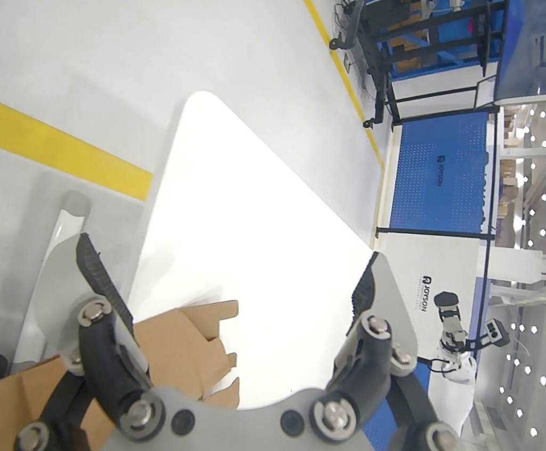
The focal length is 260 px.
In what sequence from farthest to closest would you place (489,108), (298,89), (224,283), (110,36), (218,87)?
(489,108), (298,89), (218,87), (110,36), (224,283)

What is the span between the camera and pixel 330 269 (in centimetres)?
53.2

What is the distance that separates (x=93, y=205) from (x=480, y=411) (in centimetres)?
735.7

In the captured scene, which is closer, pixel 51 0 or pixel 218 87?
pixel 51 0

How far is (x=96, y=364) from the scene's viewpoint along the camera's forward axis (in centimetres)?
6.0

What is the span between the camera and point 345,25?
2093 mm

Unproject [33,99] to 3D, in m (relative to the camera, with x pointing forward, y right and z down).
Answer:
(0.543, -0.578, -0.313)

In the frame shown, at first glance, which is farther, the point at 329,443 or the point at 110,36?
the point at 110,36

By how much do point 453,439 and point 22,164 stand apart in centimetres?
82.4

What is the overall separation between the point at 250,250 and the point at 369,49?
8.305 ft

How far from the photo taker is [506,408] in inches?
187.18

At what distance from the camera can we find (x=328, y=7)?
187.8 cm

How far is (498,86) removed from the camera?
231.8 cm

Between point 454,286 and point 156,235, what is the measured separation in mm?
3482

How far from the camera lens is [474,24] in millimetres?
1939

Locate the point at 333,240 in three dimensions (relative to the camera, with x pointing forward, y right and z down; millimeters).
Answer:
(520, 118, 29)

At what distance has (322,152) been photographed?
76.81 inches
